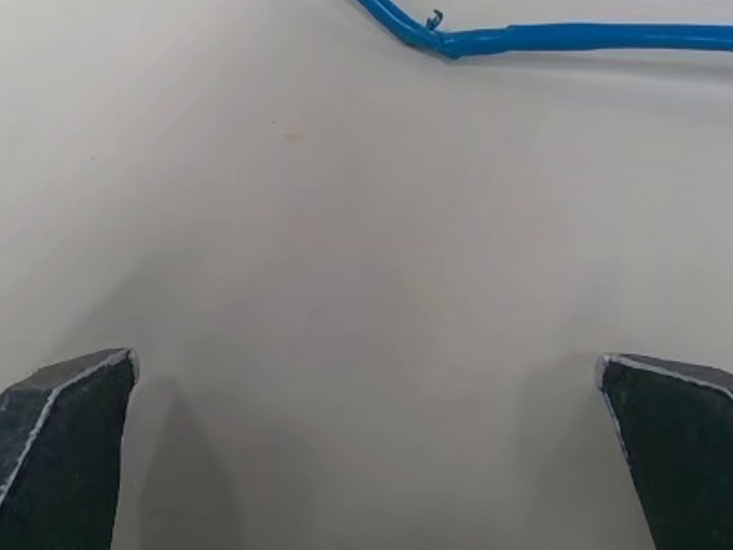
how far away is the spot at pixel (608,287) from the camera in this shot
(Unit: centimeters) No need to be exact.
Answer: approximately 11 centimeters
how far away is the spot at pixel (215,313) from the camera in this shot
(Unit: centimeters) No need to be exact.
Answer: approximately 11 centimeters
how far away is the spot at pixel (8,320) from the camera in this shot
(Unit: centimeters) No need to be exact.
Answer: approximately 11 centimeters
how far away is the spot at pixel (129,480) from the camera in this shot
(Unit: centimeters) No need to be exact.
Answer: approximately 10 centimeters
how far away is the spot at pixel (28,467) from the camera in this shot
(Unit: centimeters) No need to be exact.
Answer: approximately 6 centimeters
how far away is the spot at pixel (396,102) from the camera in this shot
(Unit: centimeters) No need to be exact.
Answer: approximately 14 centimeters
